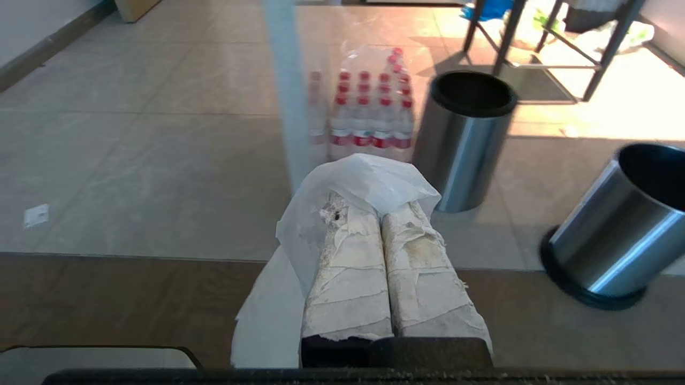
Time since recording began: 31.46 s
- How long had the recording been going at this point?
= The recording had been going for 31.46 seconds.
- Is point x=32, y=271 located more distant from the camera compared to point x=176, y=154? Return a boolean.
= false
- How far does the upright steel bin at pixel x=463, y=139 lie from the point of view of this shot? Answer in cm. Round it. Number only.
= 81
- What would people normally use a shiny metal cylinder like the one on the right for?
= Holding trash
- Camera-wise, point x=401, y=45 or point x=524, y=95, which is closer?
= point x=524, y=95
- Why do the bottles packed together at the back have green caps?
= The caps on those bottles are red, not green.
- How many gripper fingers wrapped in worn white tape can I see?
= Two
